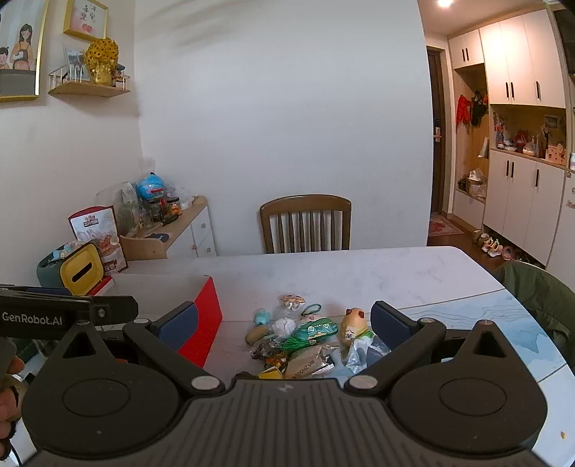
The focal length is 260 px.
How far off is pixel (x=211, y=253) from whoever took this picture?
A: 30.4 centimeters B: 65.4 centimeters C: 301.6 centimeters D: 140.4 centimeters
D: 140.4 centimeters
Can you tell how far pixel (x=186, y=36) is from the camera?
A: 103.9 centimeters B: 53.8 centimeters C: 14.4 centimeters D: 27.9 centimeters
A: 103.9 centimeters
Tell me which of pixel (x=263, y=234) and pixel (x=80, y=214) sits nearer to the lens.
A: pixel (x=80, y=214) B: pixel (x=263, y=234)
A: pixel (x=80, y=214)
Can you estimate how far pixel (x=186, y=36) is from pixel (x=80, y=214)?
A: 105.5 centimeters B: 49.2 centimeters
A: 105.5 centimeters
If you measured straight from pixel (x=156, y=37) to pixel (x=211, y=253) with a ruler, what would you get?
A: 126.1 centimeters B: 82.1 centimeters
A: 126.1 centimeters
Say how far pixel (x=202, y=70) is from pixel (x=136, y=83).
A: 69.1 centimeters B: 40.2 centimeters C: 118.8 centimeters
B: 40.2 centimeters
